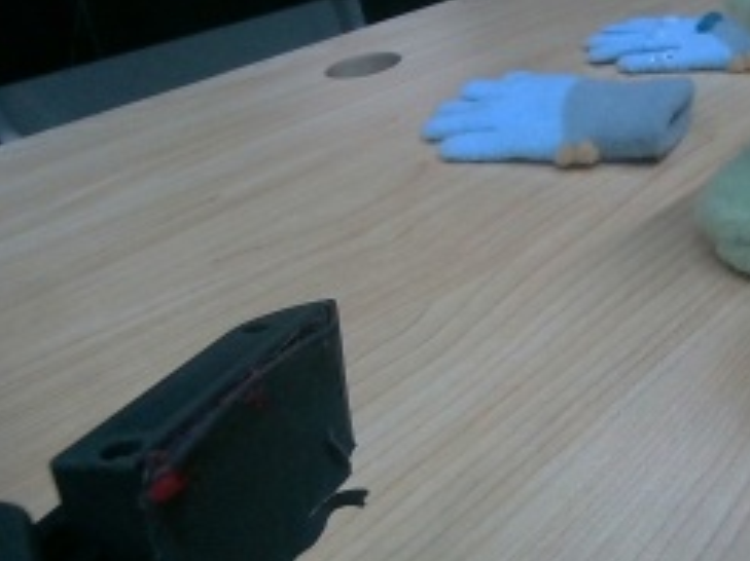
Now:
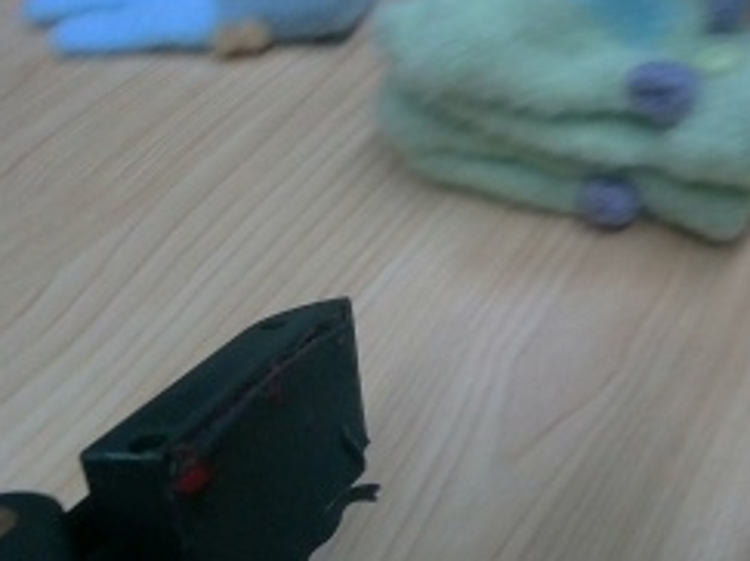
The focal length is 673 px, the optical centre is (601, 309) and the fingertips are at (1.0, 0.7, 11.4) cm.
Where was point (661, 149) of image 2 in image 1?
out of view
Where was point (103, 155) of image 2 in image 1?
[469, 228]
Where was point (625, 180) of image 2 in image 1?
out of view
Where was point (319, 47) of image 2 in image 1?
[637, 166]
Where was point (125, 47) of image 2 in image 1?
[489, 157]
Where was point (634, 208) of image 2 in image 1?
out of view
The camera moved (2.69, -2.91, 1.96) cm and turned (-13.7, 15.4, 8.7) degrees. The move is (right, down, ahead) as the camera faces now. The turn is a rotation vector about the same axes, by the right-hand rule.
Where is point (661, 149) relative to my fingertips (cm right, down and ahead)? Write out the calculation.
In image 1: out of view, so can't triangulate
Depth: about 16.4 cm
Right of the camera = (x - centre x) * depth / focal length = (661 - 601) * 16.4 / 673 = 1.5 cm
Down from the camera = (y - centre y) * depth / focal length = (149 - 309) * 16.4 / 673 = -3.9 cm
From the fingertips = (right, down, depth) - fingertips = (1.5, -3.9, 16.4) - (1.0, 0.7, 11.4) = (0.5, -4.6, 5.0) cm
Between the fingers? no
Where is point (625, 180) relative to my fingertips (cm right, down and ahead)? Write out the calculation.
In image 1: out of view, so can't triangulate
Depth: about 17.2 cm
Right of the camera = (x - centre x) * depth / focal length = (625 - 601) * 17.2 / 673 = 0.6 cm
Down from the camera = (y - centre y) * depth / focal length = (180 - 309) * 17.2 / 673 = -3.3 cm
From the fingertips = (right, down, depth) - fingertips = (0.6, -3.3, 17.2) - (1.0, 0.7, 11.4) = (-0.4, -4.0, 5.8) cm
Between the fingers? no
